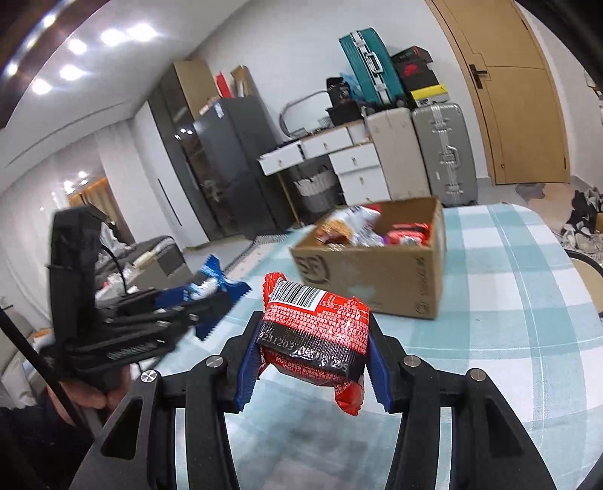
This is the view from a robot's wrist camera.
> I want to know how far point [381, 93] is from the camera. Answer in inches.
46.8 inches
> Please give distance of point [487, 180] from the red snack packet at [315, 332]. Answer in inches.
86.4 inches
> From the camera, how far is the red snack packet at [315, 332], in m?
0.096 meters
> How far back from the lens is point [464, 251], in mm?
334 millimeters
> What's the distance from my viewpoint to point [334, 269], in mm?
300 millimeters
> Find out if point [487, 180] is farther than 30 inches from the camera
yes
